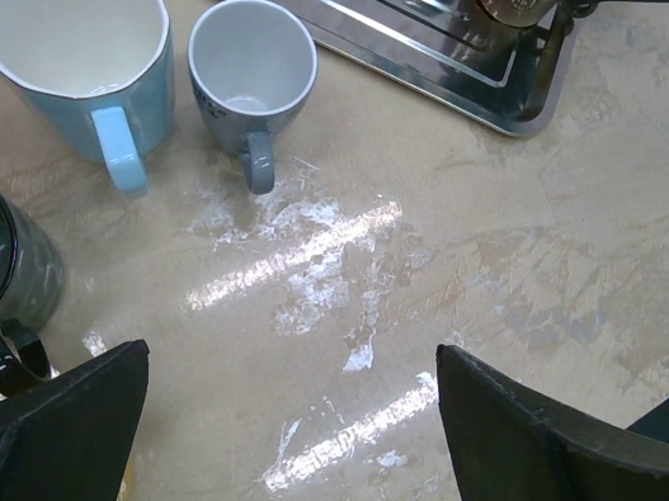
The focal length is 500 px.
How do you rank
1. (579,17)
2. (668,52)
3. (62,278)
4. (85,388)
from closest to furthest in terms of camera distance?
(85,388) < (62,278) < (579,17) < (668,52)

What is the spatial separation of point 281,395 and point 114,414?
0.20m

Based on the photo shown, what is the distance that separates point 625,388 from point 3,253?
437mm

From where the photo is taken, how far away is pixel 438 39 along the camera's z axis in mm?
399

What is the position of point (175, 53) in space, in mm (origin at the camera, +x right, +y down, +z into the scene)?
(-111, -138, 348)

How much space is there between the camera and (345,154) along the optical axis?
36.1 cm

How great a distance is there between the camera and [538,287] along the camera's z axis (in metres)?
0.37

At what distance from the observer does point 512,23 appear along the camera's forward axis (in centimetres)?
41.5

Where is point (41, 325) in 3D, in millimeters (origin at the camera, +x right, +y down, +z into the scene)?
(-174, 44, 284)

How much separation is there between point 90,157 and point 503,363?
0.30 meters

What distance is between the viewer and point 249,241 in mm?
331

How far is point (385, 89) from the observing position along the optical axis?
38.0 centimetres

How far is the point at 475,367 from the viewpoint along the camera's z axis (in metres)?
0.12

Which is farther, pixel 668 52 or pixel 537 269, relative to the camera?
pixel 668 52

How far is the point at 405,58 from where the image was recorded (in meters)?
0.39

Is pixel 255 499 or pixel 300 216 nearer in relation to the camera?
pixel 255 499

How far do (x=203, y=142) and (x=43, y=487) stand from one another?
28.0cm

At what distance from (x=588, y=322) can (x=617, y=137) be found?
161 millimetres

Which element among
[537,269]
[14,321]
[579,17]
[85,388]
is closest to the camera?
[85,388]

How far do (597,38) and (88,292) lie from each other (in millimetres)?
454

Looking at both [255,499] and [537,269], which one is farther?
[537,269]

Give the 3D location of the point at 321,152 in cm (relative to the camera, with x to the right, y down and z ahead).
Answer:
(-0.9, -6.9, 35.7)

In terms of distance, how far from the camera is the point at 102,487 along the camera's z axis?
0.364ft
